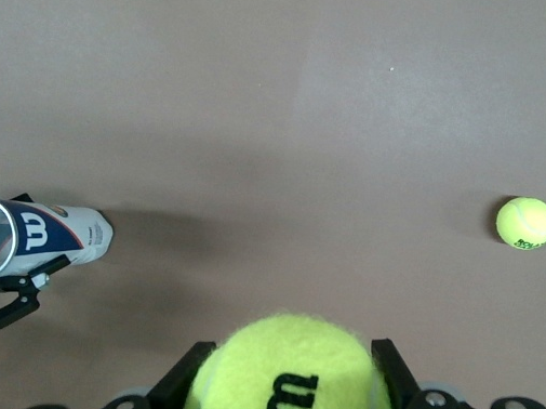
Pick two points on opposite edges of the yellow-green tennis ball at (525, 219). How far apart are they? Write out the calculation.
Real size ≈ 6.4 cm
Edge pixels: (525, 198), (525, 249)
Size in the image = 249 - 198 = 51 px
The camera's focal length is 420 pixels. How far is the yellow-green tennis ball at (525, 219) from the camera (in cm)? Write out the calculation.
Depth = focal length · real size / size in the image = 420 · 6.4 / 51 = 52.7 cm
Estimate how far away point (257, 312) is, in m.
0.598
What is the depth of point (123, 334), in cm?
60.9
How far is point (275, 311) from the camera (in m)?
0.597
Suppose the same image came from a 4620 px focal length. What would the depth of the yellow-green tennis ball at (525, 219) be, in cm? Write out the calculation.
Depth = focal length · real size / size in the image = 4620 · 6.4 / 51 = 579.8 cm
